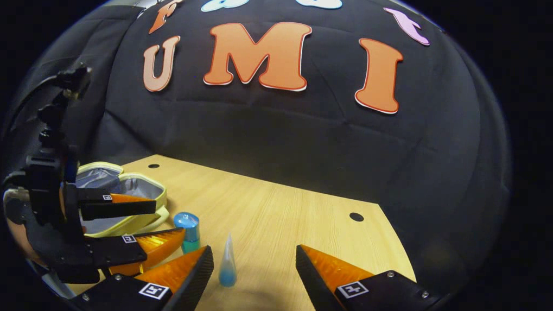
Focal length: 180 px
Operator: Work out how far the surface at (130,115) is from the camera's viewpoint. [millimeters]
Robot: 663 millimeters
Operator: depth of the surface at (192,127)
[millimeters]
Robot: 628 millimeters
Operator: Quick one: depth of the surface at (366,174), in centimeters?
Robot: 54.9 centimeters
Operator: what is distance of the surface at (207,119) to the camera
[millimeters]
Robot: 602 millimeters
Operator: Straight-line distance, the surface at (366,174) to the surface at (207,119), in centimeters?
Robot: 61.2 centimeters
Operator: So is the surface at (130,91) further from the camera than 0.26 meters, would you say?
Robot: Yes
